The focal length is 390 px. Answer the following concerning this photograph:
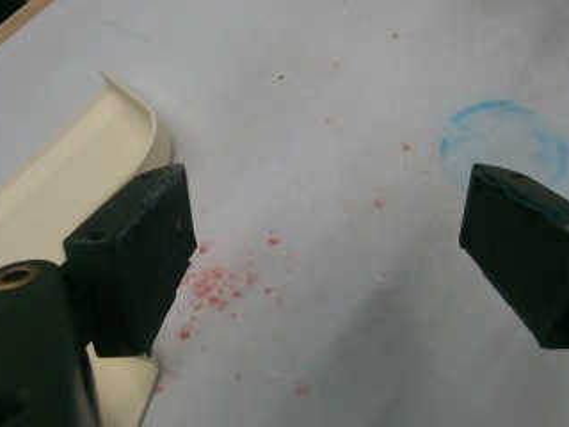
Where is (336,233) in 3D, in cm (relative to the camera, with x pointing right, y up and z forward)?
(2.1, -0.8, 15.5)

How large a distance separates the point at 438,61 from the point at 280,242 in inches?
4.51

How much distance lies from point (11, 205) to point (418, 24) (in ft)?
0.811

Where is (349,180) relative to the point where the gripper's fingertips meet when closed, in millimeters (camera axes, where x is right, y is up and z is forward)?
(17, 10, 58)

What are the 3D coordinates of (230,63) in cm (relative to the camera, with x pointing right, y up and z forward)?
(-3.2, 8.9, 23.0)

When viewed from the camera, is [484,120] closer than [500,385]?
No

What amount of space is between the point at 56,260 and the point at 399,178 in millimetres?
170

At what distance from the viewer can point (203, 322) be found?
0.513 feet

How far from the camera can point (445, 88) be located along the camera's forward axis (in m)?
0.171

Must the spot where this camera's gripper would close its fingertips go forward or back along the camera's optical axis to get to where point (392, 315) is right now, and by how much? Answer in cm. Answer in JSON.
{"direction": "forward", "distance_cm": 2.6}

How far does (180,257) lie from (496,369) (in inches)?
3.97

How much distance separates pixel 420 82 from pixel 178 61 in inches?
6.00

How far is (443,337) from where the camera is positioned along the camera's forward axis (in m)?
0.124

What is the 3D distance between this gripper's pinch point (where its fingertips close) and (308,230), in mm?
54

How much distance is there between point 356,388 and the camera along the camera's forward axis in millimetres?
126

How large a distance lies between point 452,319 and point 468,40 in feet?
0.440

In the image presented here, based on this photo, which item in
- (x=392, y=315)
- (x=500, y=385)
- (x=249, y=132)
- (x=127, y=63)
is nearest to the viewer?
(x=500, y=385)

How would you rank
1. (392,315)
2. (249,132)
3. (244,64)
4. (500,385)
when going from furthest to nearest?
(244,64)
(249,132)
(392,315)
(500,385)

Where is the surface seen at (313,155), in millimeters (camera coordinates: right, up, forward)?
(14, 27, 177)

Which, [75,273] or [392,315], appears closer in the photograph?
[75,273]

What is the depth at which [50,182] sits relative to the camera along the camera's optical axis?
22.9 centimetres

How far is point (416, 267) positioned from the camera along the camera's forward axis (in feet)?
0.453

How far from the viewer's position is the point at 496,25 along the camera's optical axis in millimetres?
178

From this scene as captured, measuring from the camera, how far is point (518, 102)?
15.5 cm

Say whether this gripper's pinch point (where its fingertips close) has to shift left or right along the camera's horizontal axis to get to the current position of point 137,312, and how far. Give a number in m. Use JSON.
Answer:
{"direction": "left", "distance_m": 0.041}

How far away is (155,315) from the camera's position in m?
0.088
